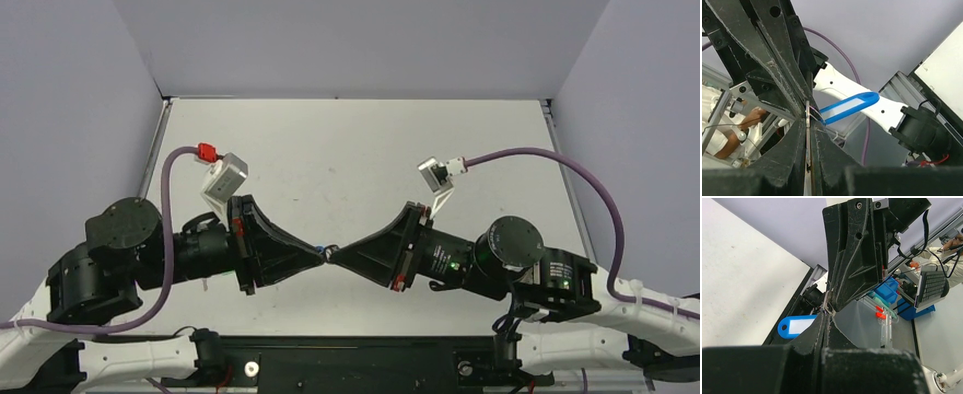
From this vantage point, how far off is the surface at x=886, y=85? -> 844 mm
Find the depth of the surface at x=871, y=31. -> 735 mm
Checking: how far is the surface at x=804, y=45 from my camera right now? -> 224 mm
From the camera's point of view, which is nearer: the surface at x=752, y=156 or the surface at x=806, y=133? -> the surface at x=806, y=133
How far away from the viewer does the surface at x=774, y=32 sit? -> 175 mm
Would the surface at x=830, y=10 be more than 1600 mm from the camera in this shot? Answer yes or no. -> no
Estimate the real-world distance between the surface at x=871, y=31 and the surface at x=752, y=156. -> 1056 mm
